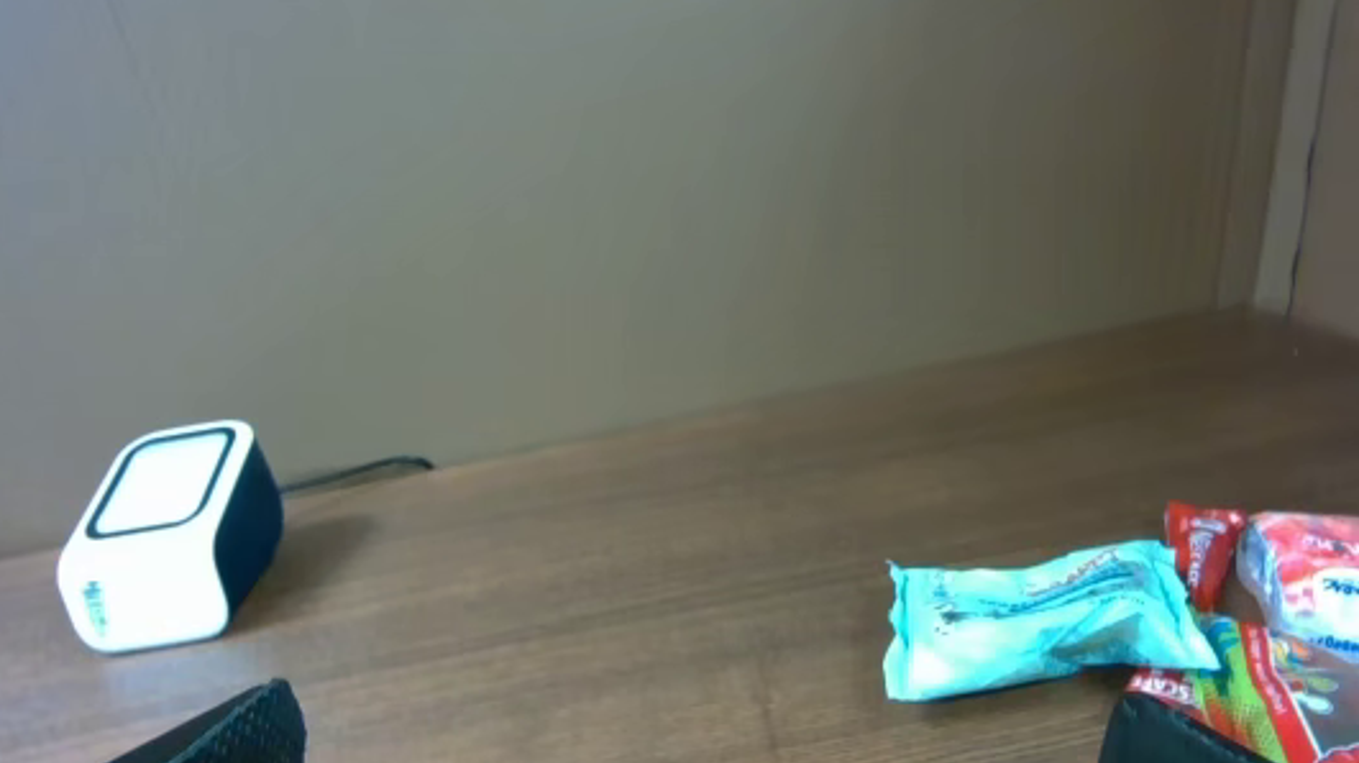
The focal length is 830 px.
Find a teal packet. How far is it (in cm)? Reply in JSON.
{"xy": [1001, 628], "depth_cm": 33.1}
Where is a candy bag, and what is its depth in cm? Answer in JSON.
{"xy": [1327, 572], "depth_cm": 33.3}
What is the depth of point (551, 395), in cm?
62.4
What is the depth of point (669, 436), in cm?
61.0
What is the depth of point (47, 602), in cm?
53.2
